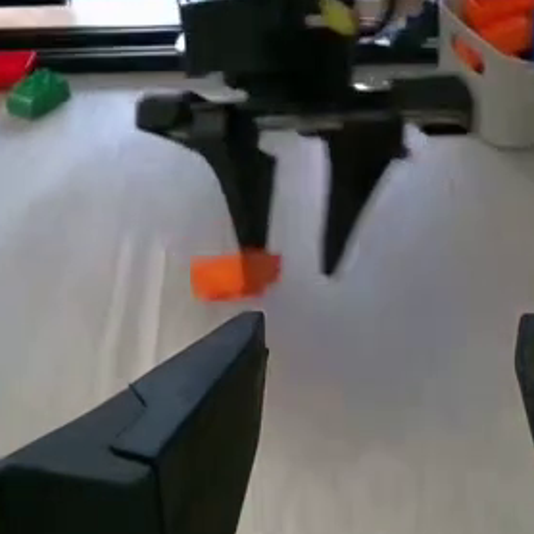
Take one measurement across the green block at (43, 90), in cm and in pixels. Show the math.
Real span ≈ 5.5 cm
Endpoints: (10, 113), (63, 78)
Span in the image = √((63 - 10)² + (113 - 78)²) = 64 px
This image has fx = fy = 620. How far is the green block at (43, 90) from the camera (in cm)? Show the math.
Distance = focal length · real span / span in the image = 620 · 5.5 / 64 = 53.3 cm
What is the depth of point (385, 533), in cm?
28.4
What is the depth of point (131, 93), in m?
0.581
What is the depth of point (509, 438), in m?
0.318
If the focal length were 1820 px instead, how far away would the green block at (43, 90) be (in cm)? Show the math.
Distance = focal length · real span / span in the image = 1820 · 5.5 / 64 = 156.4 cm
